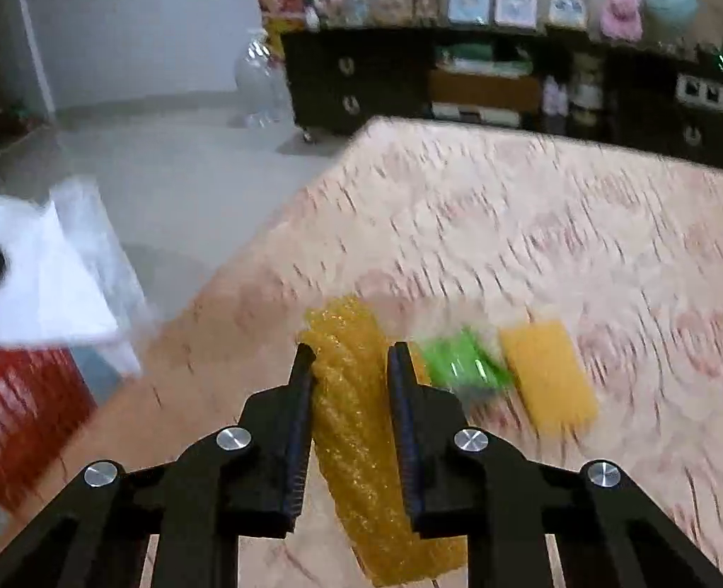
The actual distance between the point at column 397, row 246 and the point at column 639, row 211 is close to 27 cm.
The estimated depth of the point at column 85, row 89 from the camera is 249 cm.
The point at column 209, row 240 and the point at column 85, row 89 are 248 cm apart.
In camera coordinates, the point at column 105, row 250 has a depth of 12 cm.
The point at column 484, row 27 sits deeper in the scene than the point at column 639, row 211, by 67 cm.
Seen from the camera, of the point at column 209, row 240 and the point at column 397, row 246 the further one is the point at column 209, row 240.
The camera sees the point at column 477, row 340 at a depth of 29 cm.
